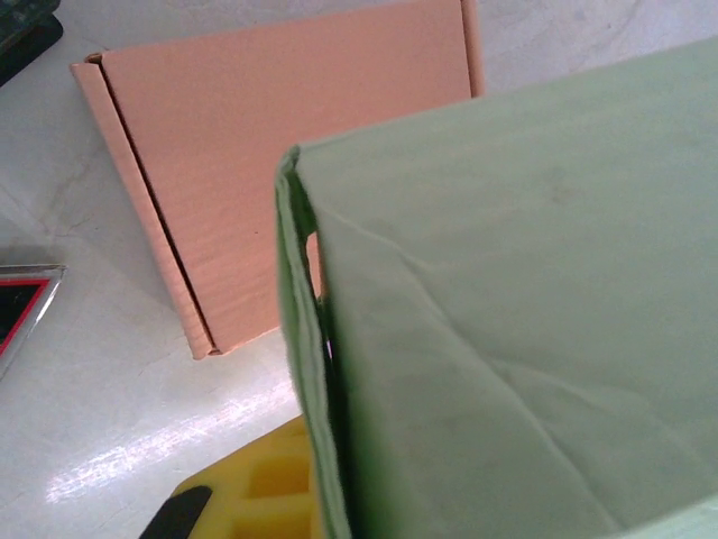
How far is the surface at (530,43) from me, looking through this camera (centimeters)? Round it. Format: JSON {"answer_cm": 26}
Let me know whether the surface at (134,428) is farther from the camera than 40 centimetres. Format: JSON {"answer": false}
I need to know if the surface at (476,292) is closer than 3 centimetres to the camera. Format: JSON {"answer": false}
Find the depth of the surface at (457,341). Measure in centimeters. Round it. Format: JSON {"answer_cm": 7}
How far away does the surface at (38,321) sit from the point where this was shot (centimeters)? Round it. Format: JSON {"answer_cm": 16}
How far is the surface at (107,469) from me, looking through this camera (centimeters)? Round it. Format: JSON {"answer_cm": 19}
